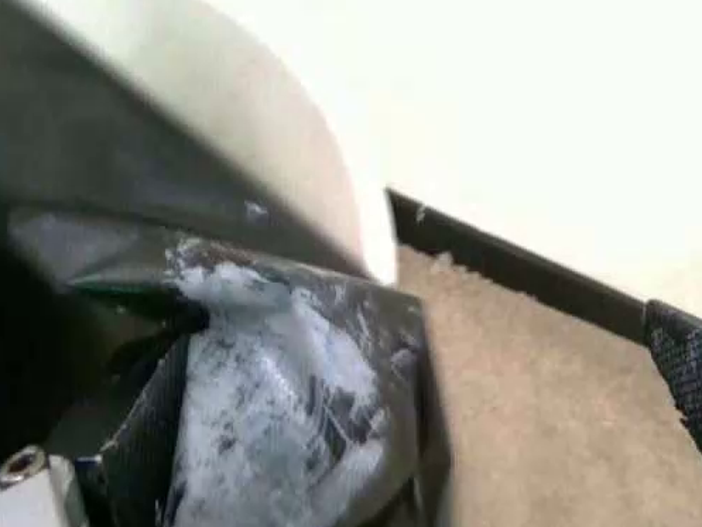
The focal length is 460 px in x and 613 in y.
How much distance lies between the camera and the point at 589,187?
1.557ft

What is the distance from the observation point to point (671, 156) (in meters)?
0.434

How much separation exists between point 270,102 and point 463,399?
1.066 feet

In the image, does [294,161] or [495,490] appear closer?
[294,161]

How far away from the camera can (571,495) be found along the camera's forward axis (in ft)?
1.487

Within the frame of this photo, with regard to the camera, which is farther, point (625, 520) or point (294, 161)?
point (625, 520)

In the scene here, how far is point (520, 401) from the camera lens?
489 mm

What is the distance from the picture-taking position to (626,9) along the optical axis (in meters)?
0.373

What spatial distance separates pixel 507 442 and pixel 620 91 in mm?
281

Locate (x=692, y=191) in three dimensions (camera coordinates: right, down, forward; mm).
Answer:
(358, -57, 451)

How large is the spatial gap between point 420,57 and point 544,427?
321 millimetres

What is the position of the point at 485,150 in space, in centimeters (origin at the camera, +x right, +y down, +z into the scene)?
(14.2, -8.8, 47.7)

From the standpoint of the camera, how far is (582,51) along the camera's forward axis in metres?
0.400

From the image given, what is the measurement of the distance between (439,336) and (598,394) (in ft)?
0.664

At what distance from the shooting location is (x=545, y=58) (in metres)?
0.412

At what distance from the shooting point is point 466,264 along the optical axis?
551mm

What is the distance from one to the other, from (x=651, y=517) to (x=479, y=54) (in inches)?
16.31

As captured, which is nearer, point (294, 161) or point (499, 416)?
point (294, 161)

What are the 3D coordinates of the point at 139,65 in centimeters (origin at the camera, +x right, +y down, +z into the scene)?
(-11.5, -8.1, 26.4)

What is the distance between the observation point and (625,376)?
0.535 meters

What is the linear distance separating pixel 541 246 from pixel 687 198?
0.498ft
